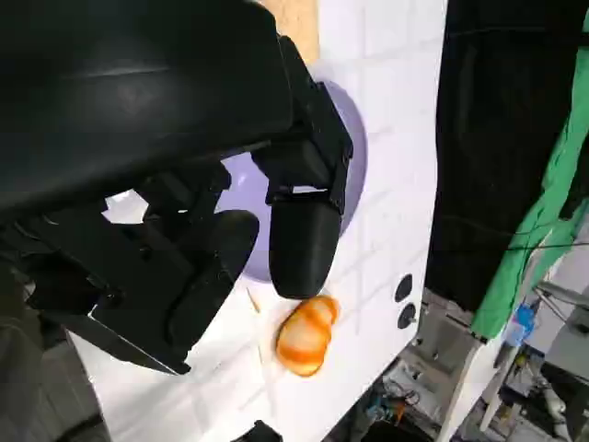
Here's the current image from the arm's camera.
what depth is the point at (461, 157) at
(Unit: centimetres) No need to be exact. About 80 cm.
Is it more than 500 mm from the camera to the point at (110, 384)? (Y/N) N.
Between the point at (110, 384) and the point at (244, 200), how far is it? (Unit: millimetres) About 186 mm.
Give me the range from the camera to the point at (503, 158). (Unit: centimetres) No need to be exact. About 75 cm.
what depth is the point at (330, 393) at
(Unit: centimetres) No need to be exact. About 58 cm.
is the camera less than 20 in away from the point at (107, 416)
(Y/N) Y.
